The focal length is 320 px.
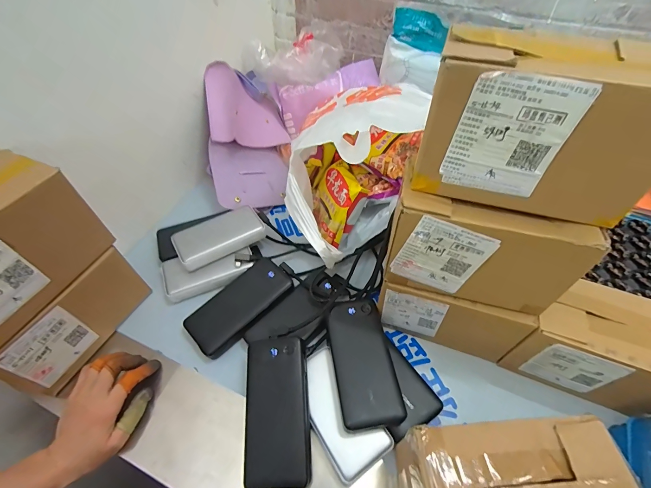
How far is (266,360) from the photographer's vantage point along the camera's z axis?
396 mm

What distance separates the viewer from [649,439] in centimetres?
33.8

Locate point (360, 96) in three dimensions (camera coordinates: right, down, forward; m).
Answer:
(0.060, -0.249, 0.537)

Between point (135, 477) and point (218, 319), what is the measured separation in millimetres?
833

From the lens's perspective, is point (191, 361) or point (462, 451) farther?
point (191, 361)

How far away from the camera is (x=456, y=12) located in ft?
1.932

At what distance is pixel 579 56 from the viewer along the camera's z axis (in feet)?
0.815

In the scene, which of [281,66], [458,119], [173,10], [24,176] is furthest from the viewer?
[281,66]

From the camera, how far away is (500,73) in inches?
8.65

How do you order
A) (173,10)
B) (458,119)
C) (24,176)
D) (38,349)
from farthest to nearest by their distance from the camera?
(173,10) → (38,349) → (24,176) → (458,119)

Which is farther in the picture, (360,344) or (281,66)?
(281,66)

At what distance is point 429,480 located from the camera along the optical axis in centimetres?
26.8

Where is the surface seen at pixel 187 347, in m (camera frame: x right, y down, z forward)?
(-0.195, 0.146, 0.451)

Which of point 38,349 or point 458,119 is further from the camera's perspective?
point 38,349

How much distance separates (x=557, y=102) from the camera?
22.4cm

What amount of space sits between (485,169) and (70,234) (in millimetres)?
442

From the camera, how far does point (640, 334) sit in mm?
348

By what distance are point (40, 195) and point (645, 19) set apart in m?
0.867

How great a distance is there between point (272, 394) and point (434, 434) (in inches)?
7.26

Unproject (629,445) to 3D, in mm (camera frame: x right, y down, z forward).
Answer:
(334, 221, 350)

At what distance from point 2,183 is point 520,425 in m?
0.554

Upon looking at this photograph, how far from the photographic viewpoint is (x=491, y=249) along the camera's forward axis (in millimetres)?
303

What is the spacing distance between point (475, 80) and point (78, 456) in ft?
1.746
